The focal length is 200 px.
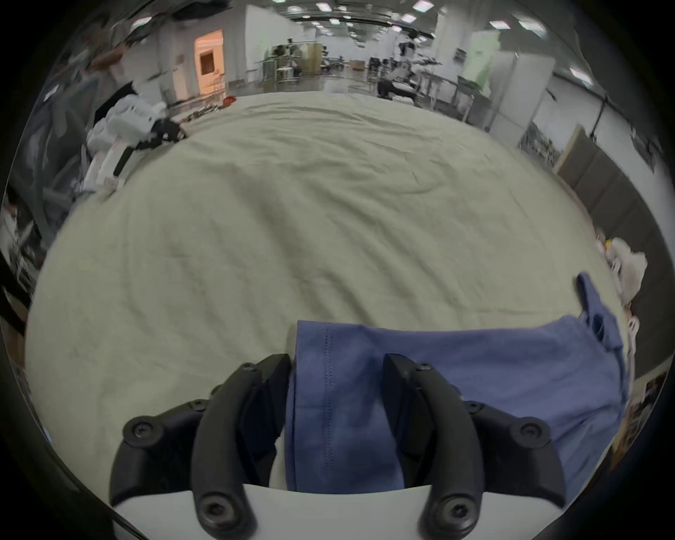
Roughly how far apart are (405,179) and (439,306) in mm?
164

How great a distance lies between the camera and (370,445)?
0.094 m

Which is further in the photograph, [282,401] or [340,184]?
[340,184]

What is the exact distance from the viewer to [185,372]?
0.092 meters

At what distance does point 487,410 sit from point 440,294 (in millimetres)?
90

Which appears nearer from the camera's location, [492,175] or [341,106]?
[492,175]

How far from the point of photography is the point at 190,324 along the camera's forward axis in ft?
0.359

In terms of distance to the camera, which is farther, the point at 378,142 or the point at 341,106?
the point at 341,106

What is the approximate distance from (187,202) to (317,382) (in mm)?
221

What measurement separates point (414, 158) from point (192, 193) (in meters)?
0.308

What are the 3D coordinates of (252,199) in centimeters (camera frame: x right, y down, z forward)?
(-8.4, -6.9, 17.6)

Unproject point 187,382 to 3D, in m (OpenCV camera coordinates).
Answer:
(-0.095, 0.071, 0.089)

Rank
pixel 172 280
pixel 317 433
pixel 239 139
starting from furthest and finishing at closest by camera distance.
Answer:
pixel 239 139 > pixel 172 280 > pixel 317 433

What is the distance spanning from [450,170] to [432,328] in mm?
266

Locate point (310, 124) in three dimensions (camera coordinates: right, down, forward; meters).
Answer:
(-0.052, -0.275, 0.308)

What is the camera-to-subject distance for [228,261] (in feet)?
0.451

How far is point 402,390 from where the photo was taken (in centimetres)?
9.1

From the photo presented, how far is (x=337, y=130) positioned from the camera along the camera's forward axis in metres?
0.294

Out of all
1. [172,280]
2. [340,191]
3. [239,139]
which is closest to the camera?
[172,280]

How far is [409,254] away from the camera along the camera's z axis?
0.510 feet

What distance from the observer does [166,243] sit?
14.2 cm

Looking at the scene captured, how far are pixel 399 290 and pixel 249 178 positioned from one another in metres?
0.196

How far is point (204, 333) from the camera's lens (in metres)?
0.108
